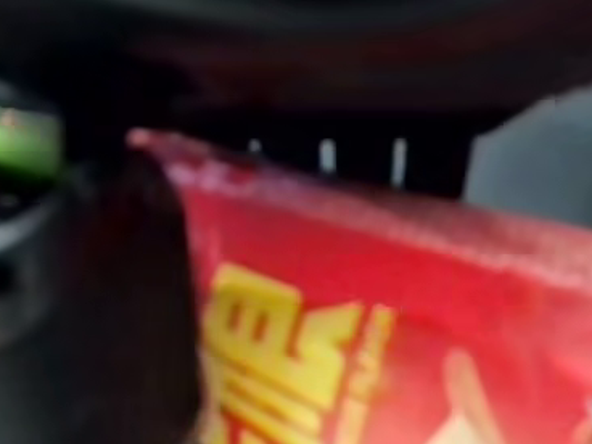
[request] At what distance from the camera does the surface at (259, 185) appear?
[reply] Roughly 3.5 inches.
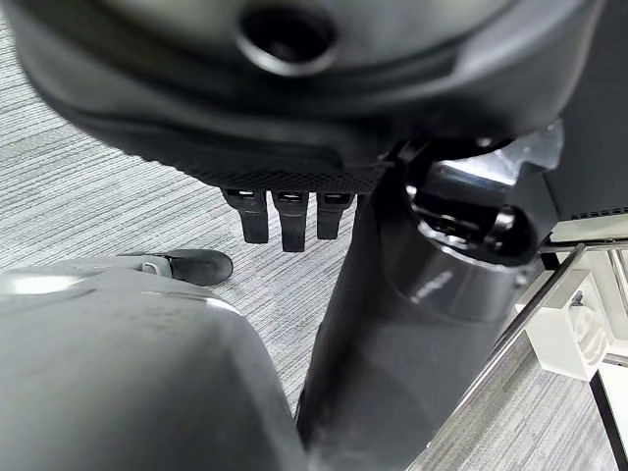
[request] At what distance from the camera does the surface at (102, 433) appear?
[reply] Roughly 3.8 inches.
